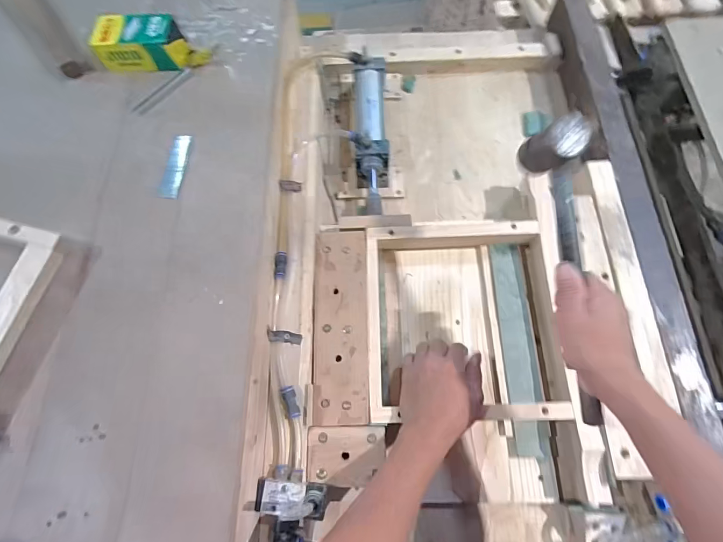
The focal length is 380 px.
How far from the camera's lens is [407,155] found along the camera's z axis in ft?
2.366

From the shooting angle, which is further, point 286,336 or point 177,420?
point 286,336

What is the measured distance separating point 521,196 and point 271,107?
17.82 inches

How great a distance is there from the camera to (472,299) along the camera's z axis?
0.613m

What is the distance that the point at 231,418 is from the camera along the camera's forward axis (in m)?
0.428

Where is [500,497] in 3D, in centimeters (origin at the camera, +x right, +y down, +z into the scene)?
(19.1, 31.1, 51.8)

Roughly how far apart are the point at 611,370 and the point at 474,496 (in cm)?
28.2

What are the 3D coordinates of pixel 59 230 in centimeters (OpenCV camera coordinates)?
(-39.2, -5.3, 49.0)

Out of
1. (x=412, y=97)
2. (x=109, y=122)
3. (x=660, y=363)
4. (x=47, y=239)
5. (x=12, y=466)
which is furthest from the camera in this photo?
(x=412, y=97)

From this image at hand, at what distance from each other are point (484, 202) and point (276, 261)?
388mm

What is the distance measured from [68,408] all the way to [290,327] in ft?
0.879

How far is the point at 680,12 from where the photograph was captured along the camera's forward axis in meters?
0.840

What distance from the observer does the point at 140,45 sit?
56.5 cm

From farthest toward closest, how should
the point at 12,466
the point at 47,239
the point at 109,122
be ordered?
1. the point at 109,122
2. the point at 47,239
3. the point at 12,466

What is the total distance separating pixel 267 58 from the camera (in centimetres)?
60.4

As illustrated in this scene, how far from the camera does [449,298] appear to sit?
0.615 meters

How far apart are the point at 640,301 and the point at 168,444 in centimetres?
64.0

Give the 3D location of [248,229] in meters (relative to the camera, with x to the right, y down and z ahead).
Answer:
(-0.150, -0.055, 0.501)

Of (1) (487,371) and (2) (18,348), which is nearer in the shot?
(2) (18,348)

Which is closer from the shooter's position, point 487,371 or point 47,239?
point 47,239

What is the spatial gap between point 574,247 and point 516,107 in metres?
0.457

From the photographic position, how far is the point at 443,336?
59.5cm

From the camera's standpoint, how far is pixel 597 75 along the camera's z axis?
2.165 ft
